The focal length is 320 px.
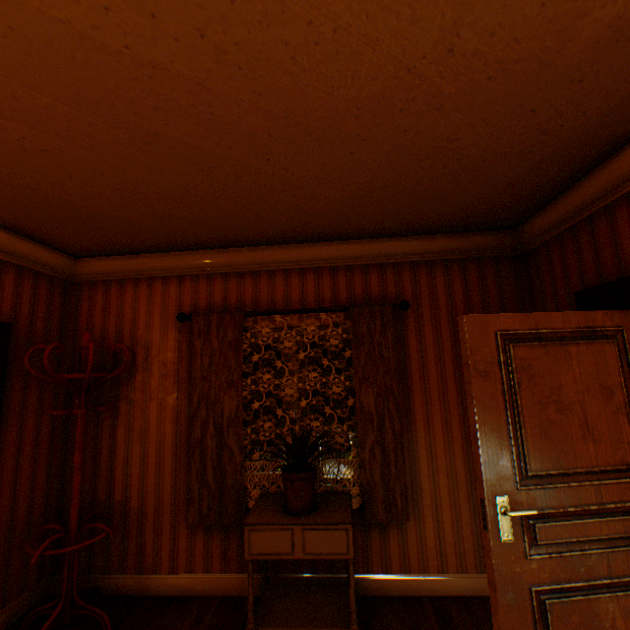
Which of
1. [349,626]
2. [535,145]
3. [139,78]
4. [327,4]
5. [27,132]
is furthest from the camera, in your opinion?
[349,626]

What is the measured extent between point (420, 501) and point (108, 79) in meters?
3.56

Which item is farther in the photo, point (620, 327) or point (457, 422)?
point (457, 422)

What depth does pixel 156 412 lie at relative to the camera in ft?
10.2

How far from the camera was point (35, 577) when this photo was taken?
2.80 meters

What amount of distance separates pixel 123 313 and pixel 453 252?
11.2ft

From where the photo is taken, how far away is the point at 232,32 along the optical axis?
1167mm

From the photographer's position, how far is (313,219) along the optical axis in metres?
2.67

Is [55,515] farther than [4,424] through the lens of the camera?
Yes

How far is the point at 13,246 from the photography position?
2.69 meters

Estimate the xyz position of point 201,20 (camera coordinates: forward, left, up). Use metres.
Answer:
(1.12, 0.40, 1.05)

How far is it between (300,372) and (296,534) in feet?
4.44

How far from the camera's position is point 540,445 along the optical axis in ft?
6.14

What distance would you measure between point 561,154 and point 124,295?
3878 millimetres

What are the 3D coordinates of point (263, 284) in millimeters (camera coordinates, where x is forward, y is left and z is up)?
(3240, 532, 309)

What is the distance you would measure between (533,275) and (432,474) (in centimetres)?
209

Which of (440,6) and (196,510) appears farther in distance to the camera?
(196,510)

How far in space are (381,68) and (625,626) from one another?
3146 mm

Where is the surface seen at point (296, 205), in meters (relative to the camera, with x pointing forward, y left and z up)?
(2.43, 0.14, 0.85)

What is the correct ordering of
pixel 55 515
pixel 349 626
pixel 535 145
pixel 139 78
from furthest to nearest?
pixel 55 515 → pixel 349 626 → pixel 535 145 → pixel 139 78

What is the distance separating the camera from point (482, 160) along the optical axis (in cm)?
199

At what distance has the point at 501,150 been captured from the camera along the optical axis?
189 cm

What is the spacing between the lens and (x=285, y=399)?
10.4ft
